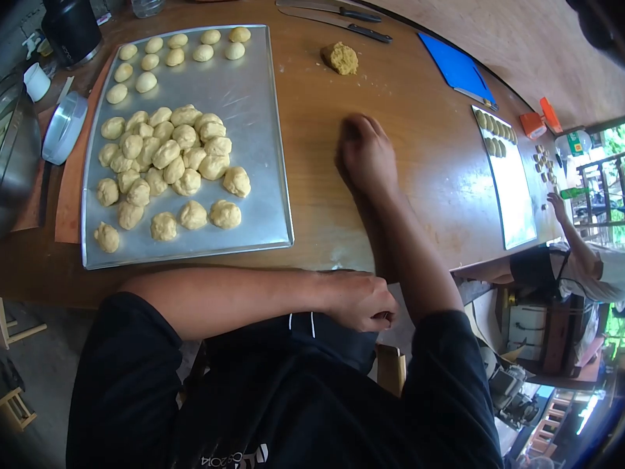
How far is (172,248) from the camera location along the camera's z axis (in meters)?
0.281

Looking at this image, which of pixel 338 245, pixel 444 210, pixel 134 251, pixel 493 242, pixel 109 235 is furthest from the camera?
pixel 493 242

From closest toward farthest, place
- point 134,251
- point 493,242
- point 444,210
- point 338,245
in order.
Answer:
point 134,251 → point 338,245 → point 444,210 → point 493,242

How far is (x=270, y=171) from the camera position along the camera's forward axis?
329 mm

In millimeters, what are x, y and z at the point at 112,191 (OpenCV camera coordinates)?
(-273, -59, 241)

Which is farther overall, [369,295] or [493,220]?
[493,220]

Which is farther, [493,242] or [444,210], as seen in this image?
[493,242]

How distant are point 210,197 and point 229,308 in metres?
0.149

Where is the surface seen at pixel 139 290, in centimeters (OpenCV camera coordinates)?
(-19.8, 6.5, 21.9)

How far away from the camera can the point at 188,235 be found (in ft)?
0.953

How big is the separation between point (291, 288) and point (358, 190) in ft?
0.609

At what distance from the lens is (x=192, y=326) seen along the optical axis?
23.1cm

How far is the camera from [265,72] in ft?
1.123

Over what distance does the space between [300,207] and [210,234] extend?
0.142 metres

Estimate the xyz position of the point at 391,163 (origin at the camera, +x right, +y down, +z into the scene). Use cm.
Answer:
(12.4, -11.1, 35.1)

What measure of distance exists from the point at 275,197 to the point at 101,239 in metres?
0.255

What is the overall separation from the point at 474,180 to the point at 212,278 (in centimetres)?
62.9

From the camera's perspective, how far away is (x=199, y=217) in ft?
0.920

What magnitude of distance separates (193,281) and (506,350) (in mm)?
2642

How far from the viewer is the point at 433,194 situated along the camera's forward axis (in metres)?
0.457

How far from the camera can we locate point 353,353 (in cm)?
52.2

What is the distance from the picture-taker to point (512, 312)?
1.506 metres

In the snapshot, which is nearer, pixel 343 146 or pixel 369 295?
pixel 369 295
